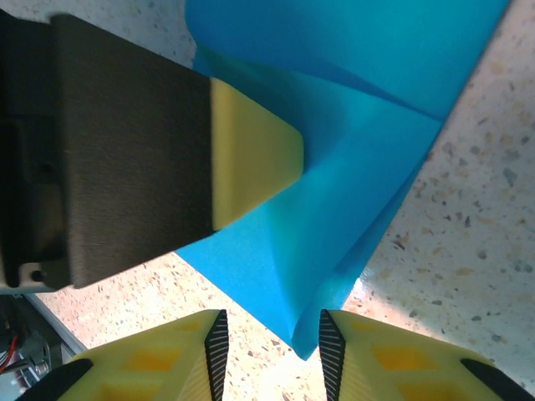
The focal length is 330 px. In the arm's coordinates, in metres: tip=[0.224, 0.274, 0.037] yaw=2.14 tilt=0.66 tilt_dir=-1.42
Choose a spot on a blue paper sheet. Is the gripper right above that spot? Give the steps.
Blue paper sheet: pixel (366, 77)
Going straight down, the gripper lands at: (319, 288)
Error right in the image ~ 0.015 m
Error up in the image ~ 0.069 m
Image right, in the arm's axes = (cos(yaw), sin(yaw)) = (cos(2.14), sin(2.14)) = (-0.539, 0.842)
Image up, in the arm's axes = (-sin(yaw), cos(yaw)) = (-0.842, -0.539)
Move = error right * image right + error up * image up = 0.015 * (-0.539, 0.842) + 0.069 * (-0.842, -0.539) = (-0.066, -0.025) m
Target = tip + move = (0.224, 0.274) + (-0.066, -0.025) = (0.158, 0.249) m
Length of the move = sqrt((-0.066)**2 + (-0.025)**2) = 0.071 m
Lined up (within 0.02 m)? 0.071 >= 0.02, so no
